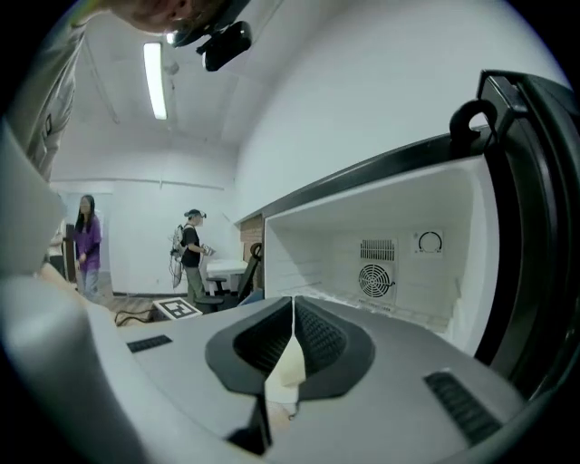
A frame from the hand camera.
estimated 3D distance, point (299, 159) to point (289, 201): 60.8cm.
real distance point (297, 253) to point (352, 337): 33.8cm.
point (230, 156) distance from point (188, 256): 222.4cm.
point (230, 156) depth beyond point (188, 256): 94.0cm.
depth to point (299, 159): 73.0cm.
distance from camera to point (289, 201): 23.8cm.
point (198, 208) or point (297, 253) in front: Point (297, 253).
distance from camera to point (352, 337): 5.0cm.
